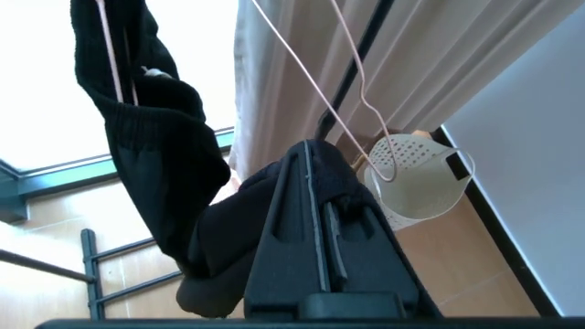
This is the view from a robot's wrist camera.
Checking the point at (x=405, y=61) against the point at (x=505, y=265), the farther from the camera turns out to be the point at (x=505, y=265).
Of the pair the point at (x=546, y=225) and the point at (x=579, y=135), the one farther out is the point at (x=546, y=225).
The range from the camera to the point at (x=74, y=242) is 116 cm.
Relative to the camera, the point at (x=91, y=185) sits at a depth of 127 cm.
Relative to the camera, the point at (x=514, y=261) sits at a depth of 137 cm.
